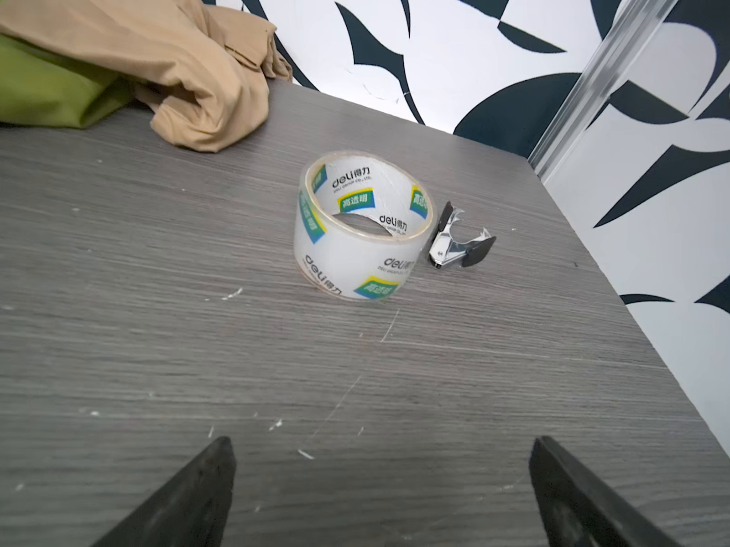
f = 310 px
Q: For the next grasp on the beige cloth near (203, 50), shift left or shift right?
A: I'd say left.
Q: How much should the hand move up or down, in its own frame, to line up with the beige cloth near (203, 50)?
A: About 5.0 in up.
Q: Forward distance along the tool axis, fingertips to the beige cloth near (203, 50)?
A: 8.6 in along the approach axis.
